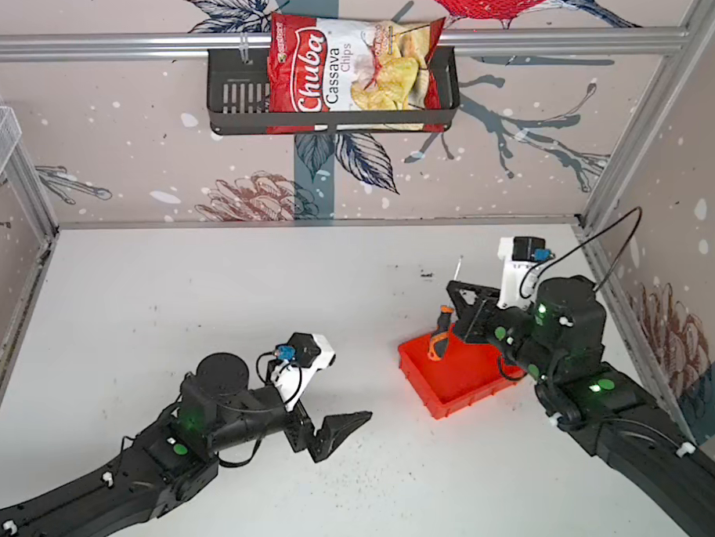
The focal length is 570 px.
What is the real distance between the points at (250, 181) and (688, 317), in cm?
84.3
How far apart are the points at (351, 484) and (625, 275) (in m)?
0.734
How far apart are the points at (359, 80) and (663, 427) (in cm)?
62.2
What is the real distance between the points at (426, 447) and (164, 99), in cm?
75.3
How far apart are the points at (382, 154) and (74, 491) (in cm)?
86.8
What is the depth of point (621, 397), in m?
0.575
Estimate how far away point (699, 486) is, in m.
0.484
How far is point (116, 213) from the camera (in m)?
1.250
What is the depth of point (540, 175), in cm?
119.0
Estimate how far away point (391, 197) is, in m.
1.236
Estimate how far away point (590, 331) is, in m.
0.586
